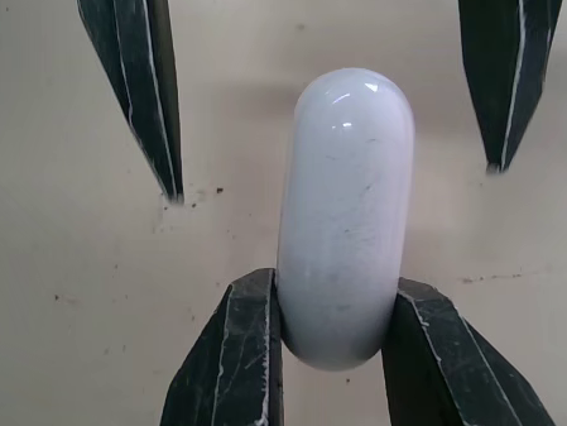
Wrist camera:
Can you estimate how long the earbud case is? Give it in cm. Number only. 5.0
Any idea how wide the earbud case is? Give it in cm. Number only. 2.1
